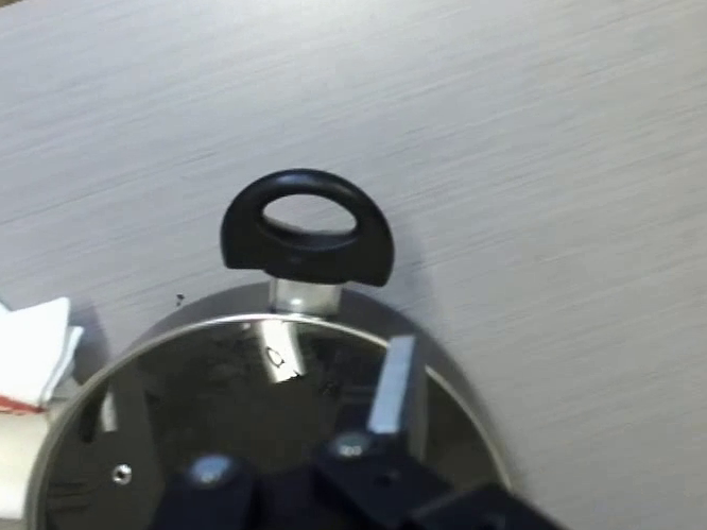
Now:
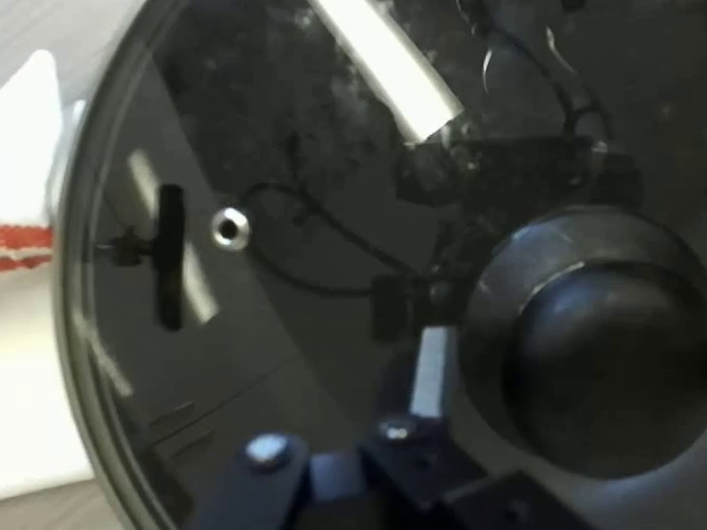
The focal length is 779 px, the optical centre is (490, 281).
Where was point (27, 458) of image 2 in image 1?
out of view
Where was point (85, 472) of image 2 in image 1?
[14, 513]
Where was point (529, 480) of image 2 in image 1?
on the gripper
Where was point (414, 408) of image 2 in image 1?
on the gripper
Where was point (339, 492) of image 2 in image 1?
on the gripper
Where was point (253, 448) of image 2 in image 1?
on the gripper
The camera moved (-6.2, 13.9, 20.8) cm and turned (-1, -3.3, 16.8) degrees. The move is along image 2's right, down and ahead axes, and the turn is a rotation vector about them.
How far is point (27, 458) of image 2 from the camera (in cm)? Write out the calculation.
Match in image 1: out of view, so can't triangulate
Estimated depth ≈ 29.4 cm
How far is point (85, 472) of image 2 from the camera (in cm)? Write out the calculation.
Match in image 1: (14, 513)
Lens distortion: small
With the camera's turn undone = (14, 513) rotated by (1, 3.3, -16.8) degrees = (157, 608)
Shift in y = 608 - 472 = 136 px
Pixels from centre = 608 - 281 = 327 px
Depth = (focal length · move down - pixels from centre · move ahead) / shift = (779 · 13.9 - 327 · 20.8) / 136 = (10828.1 - 6801.6) / 136 = 4026.5 / 136 = 29.6 cm
